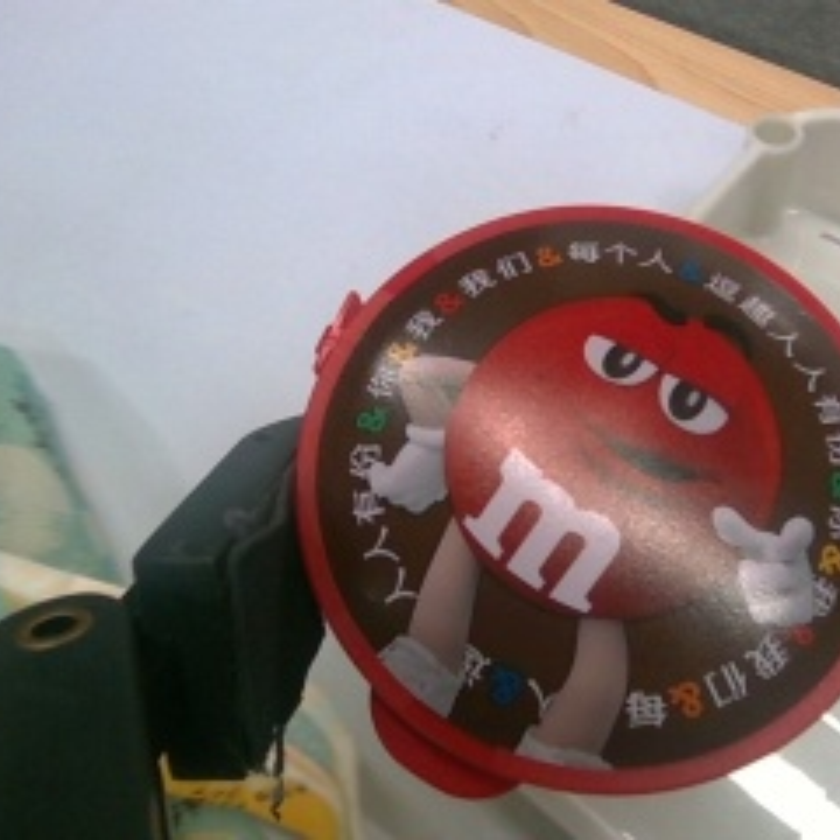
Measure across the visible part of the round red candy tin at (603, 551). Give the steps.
Real span ≈ 6.1 cm
Opposite edges: (603, 208), (603, 792)
Span in pixels = 792 - 208 = 584 px
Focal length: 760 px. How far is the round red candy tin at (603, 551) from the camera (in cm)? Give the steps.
Depth = focal length * real span / span in pixels = 760 * 6.1 / 584 = 7.9 cm
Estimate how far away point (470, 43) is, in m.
0.31
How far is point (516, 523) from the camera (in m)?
0.08
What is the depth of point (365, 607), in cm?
7.6
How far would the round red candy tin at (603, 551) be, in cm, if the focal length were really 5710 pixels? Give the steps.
Depth = focal length * real span / span in pixels = 5710 * 6.1 / 584 = 59.6 cm
